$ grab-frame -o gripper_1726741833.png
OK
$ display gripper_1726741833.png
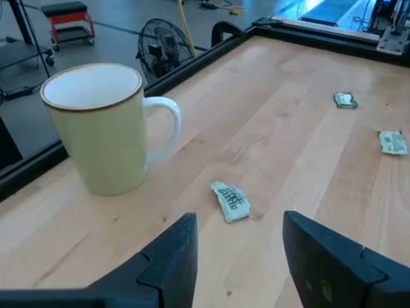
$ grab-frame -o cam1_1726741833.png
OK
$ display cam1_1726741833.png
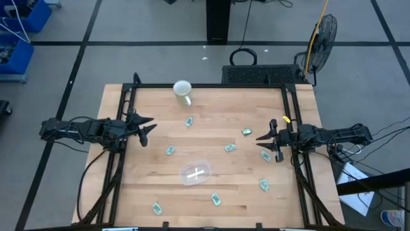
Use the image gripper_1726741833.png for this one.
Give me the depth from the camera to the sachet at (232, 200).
323 mm, roughly.

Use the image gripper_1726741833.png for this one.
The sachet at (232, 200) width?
I'd say 30 mm.

